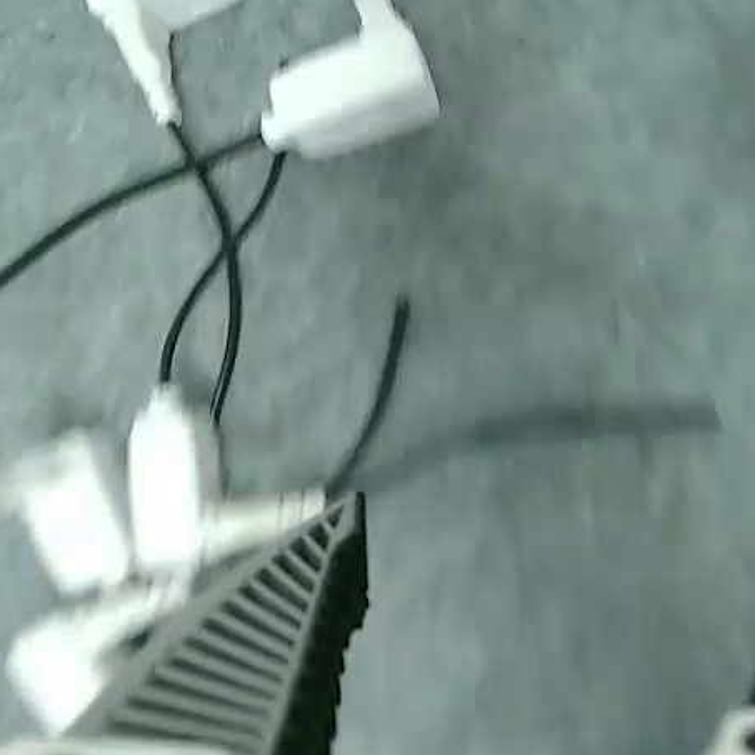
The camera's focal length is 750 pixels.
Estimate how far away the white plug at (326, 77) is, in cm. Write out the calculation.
True size: about 4.8 cm
Opposite edges: (270, 97), (418, 45)
Apparent size = sqrt((418 - 270)^2 + (97 - 45)^2) = 157 px
Distance from the camera = focal length * true size / apparent size = 750 * 4.8 / 157 = 22.9 cm
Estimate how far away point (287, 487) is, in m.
0.262
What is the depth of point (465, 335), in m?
0.251
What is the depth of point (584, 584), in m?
0.240
